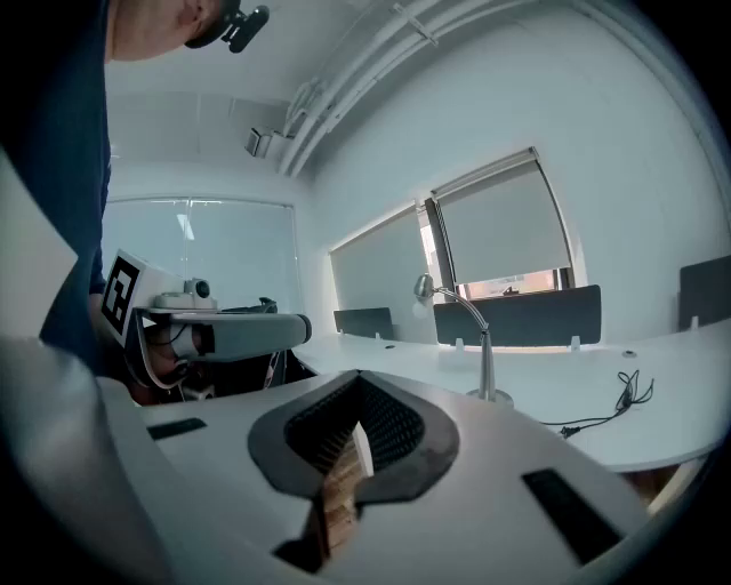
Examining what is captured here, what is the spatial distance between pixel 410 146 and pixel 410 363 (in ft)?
4.588

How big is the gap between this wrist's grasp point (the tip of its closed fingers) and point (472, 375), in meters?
0.687

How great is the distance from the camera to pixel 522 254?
30.06 inches

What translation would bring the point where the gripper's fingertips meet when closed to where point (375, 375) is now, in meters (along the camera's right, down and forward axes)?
(0.013, 0.000, -0.006)

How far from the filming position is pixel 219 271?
54.26 inches

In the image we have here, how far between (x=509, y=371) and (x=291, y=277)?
1.943 meters

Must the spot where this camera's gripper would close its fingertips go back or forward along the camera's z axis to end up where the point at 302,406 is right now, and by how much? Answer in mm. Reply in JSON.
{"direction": "back", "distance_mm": 40}

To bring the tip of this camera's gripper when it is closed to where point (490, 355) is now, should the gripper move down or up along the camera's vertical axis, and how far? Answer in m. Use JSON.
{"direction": "down", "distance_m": 0.109}

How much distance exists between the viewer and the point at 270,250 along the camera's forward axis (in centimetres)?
170.2

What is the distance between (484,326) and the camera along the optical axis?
0.362 m

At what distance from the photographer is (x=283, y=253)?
179.2 cm

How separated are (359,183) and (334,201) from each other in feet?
1.361

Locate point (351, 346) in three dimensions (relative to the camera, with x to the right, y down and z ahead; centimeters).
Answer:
(-10.6, 42.9, 124.0)

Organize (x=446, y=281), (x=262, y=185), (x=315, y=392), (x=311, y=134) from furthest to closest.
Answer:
(x=262, y=185), (x=311, y=134), (x=446, y=281), (x=315, y=392)

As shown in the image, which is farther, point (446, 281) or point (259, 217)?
point (259, 217)

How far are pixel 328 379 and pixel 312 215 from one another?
2251mm

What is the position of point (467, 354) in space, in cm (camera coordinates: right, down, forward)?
(50.6, 32.6, 75.3)

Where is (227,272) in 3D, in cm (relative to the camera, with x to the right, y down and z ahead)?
(-134.7, -16.2, 142.5)

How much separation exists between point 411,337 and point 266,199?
2078 mm

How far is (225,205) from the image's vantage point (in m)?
1.421

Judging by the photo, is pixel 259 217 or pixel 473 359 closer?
pixel 473 359

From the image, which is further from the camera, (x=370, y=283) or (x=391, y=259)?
(x=370, y=283)

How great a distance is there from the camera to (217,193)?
1359 millimetres

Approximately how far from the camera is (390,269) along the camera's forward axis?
4.560 ft

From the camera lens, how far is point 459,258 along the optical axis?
104.8 cm

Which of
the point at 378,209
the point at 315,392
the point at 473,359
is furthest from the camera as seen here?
the point at 378,209

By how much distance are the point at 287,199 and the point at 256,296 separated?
1196 mm
